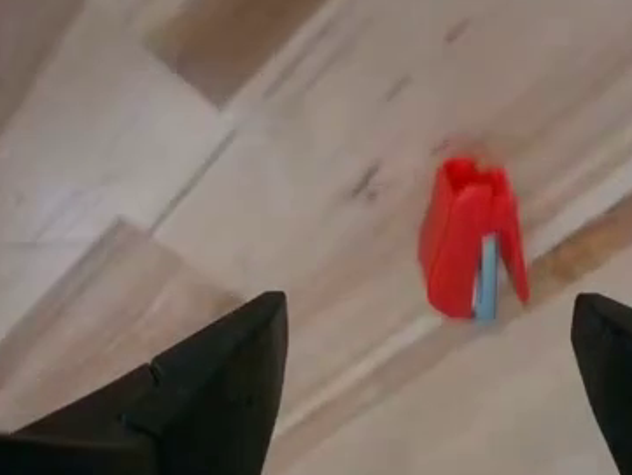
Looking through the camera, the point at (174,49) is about 12.3 centimetres away.
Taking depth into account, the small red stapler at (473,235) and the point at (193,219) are 7.0 centimetres apart.
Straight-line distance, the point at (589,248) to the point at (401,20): 8.2 centimetres.
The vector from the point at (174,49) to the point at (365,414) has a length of 13.0 centimetres.
